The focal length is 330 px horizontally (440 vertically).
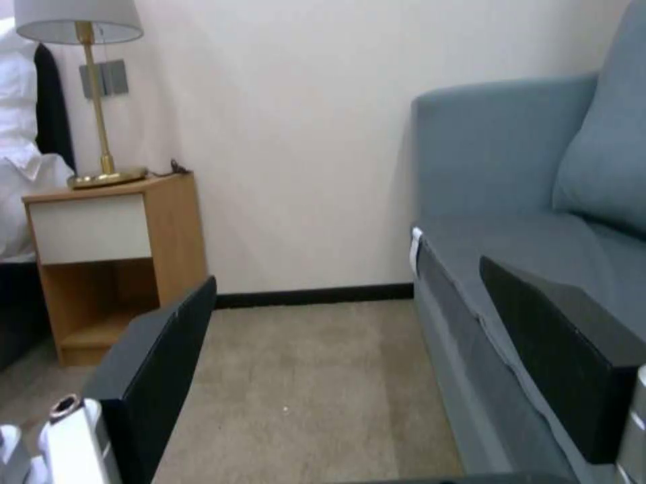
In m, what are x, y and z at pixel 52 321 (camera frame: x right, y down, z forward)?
(-0.865, 0.202, 1.054)

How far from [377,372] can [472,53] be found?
85.3 centimetres

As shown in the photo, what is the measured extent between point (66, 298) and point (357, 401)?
3.260 feet

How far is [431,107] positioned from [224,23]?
0.745 meters

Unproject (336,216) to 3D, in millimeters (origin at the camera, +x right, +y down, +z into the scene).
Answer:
(55, -61, 1259)

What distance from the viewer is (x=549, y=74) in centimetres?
110.9

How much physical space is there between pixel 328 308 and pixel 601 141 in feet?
2.963

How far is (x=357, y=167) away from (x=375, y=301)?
0.395 meters

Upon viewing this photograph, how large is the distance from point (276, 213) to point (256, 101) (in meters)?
0.318

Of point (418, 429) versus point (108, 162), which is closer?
point (418, 429)

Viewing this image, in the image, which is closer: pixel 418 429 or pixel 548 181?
pixel 418 429

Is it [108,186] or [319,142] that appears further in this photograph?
[319,142]

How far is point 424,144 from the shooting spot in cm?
103.3

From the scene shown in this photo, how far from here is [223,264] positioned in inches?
52.39

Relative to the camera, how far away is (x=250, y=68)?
1.182 meters

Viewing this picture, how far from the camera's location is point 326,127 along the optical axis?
3.939 feet

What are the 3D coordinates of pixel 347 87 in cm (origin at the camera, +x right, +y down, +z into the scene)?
(8.9, -40.0, 116.9)

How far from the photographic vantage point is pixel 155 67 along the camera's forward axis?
1.208m

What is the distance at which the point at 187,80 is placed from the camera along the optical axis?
3.965 ft

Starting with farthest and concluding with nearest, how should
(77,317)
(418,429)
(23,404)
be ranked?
(77,317)
(23,404)
(418,429)

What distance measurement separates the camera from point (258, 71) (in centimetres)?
118.2

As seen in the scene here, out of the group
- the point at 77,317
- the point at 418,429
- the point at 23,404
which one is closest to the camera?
the point at 418,429

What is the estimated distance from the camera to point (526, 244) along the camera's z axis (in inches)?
27.56
